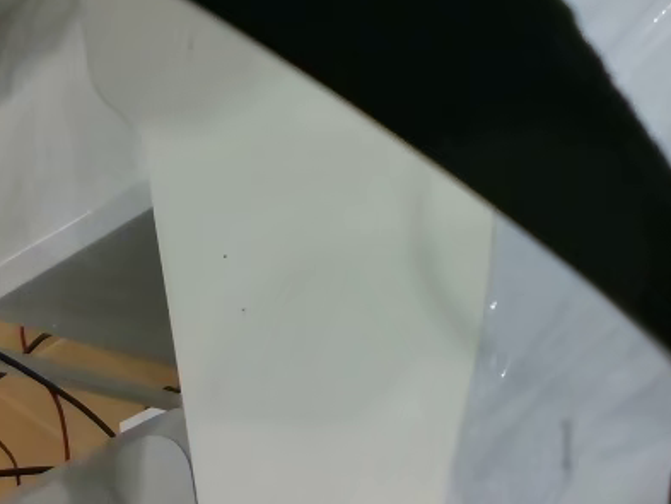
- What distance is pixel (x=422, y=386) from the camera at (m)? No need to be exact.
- around 0.34 m
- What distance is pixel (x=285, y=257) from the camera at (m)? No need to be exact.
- around 0.39 m
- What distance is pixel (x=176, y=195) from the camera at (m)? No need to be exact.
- around 0.43 m
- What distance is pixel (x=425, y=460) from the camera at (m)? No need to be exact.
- around 0.33 m
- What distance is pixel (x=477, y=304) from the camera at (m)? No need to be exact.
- around 0.34 m
